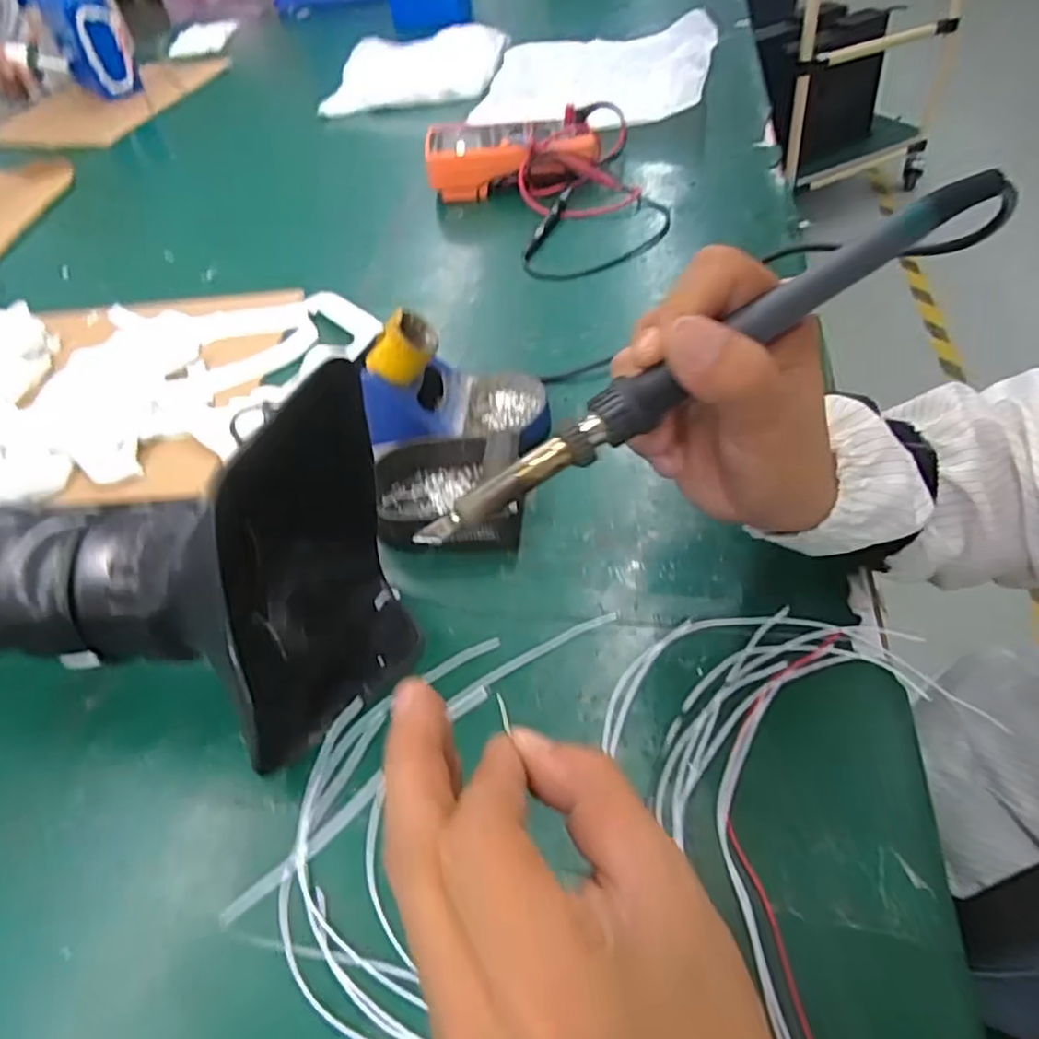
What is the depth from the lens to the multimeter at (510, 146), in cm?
75.6
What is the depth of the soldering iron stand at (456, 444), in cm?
44.4
